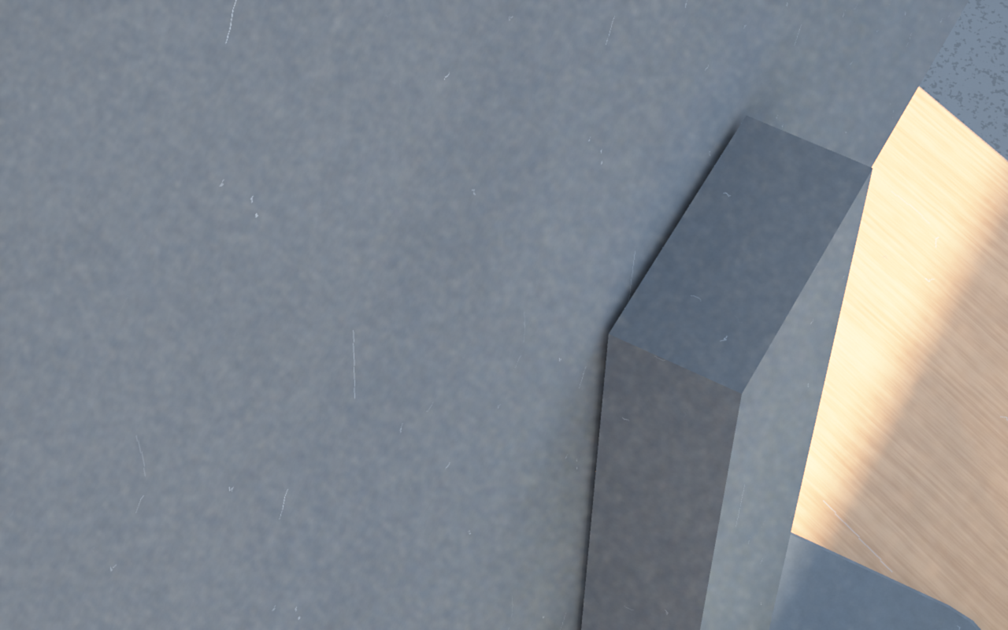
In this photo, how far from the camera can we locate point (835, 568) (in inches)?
27.68

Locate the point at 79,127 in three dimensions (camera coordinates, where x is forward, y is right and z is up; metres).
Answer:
(0.212, -0.036, 0.016)

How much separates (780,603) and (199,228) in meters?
0.47

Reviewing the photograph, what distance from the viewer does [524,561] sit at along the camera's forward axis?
1.444 feet

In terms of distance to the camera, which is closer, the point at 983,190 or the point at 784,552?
the point at 784,552

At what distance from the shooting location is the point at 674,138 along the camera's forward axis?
412 mm

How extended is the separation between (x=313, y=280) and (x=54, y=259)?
0.07m

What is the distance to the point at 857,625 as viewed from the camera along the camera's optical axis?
693 millimetres

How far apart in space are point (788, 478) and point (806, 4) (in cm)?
10.2

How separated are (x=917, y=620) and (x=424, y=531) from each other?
1.155ft

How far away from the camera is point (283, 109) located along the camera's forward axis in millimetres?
252

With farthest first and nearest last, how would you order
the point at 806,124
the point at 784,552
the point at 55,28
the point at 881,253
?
the point at 881,253 > the point at 784,552 > the point at 806,124 > the point at 55,28

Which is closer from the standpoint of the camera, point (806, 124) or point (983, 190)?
point (806, 124)

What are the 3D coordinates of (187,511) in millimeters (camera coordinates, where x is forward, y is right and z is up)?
(275, -35, -22)

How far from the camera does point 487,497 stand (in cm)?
39.6

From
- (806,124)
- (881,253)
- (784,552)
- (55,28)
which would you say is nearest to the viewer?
(55,28)

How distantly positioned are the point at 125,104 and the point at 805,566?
50.7cm

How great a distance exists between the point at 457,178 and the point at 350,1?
0.197ft

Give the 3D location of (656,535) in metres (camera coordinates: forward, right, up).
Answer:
(0.463, 0.029, -0.041)

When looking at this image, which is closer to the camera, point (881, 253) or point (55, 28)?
point (55, 28)

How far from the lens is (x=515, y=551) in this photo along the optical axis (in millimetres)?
431

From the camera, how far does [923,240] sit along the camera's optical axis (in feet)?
2.57

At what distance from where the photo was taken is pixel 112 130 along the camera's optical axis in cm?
21.8
